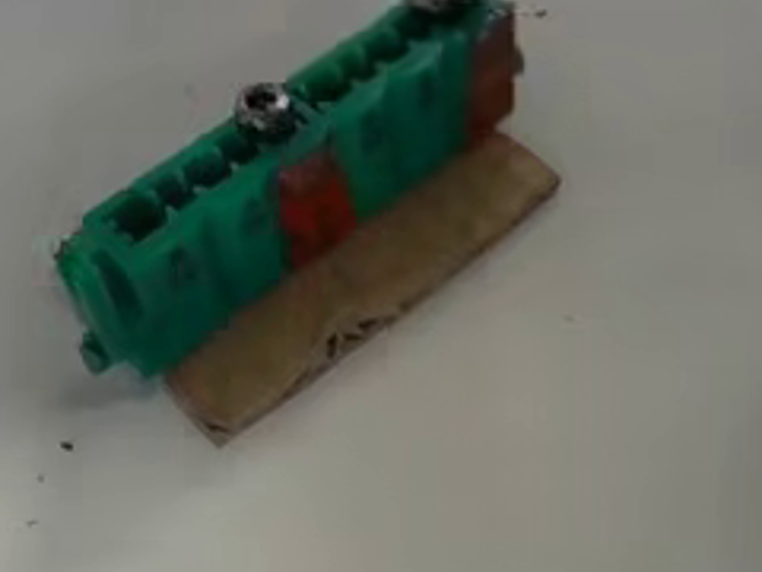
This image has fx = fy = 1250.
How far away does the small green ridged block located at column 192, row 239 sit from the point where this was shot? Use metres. 0.106
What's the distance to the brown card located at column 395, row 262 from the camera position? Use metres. 0.118
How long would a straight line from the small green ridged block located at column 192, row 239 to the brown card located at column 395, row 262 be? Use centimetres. 2.2
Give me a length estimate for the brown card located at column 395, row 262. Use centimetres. 4.3
